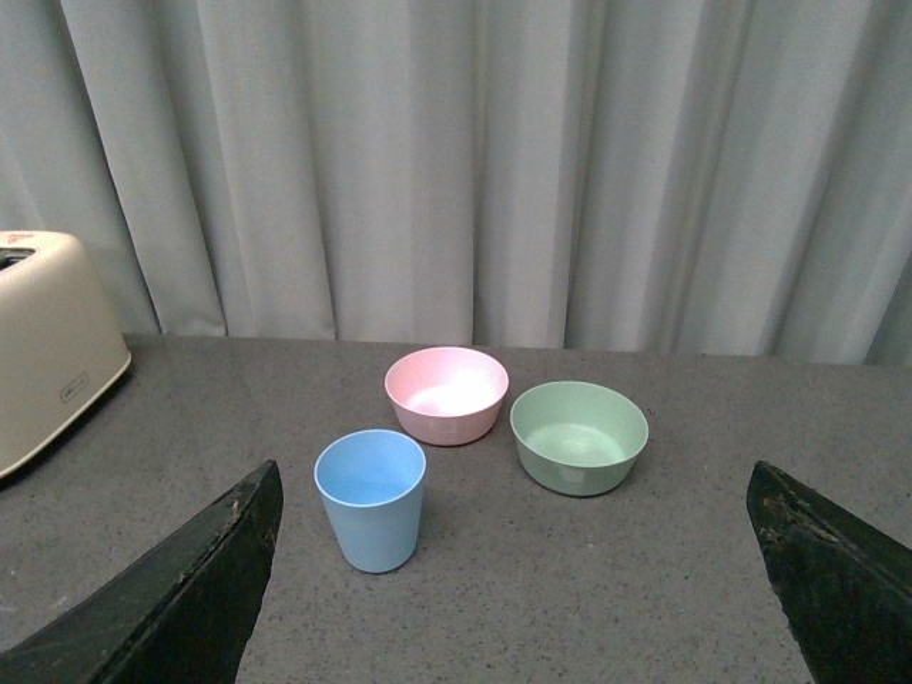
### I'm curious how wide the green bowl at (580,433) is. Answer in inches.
4.5 in

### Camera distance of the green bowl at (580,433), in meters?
0.545 m

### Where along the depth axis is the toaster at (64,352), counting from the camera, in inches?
21.4 in

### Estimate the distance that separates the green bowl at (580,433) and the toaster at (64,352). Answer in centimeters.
50.4 cm

